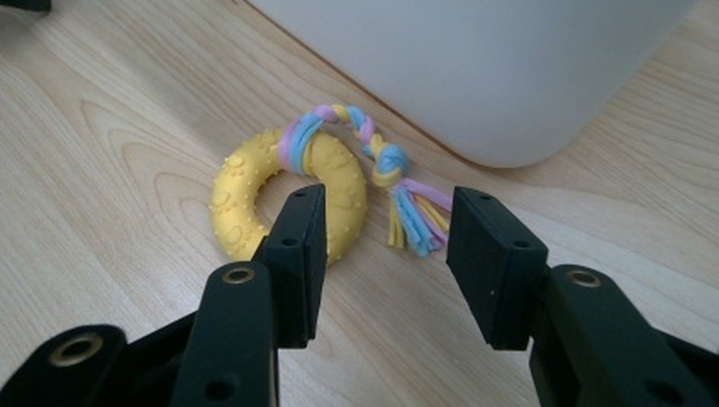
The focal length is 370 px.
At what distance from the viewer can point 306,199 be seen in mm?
97

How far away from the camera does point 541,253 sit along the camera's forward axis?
0.073 metres

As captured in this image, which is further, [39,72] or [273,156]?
[39,72]

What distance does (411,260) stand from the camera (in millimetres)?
159

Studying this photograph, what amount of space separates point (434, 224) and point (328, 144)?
2.28 inches

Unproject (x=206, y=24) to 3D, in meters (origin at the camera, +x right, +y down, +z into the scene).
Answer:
(-0.094, -0.109, 0.224)

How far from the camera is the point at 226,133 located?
0.632ft

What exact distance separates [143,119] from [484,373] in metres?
0.209

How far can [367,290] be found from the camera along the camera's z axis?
15.6 centimetres

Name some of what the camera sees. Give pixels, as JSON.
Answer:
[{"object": "white bin", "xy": [475, 58]}, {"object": "yellow ring toy", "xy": [256, 199]}]

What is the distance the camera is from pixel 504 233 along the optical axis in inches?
3.12

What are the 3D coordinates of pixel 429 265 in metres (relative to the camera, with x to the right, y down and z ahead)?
(0.030, 0.026, 0.157)

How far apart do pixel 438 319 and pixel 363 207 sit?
5.5 centimetres

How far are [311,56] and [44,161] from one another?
15.5 cm

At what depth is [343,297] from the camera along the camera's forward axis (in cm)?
15.5

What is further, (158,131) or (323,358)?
(158,131)

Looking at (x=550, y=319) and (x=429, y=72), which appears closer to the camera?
(x=550, y=319)

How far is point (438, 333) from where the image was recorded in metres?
0.147
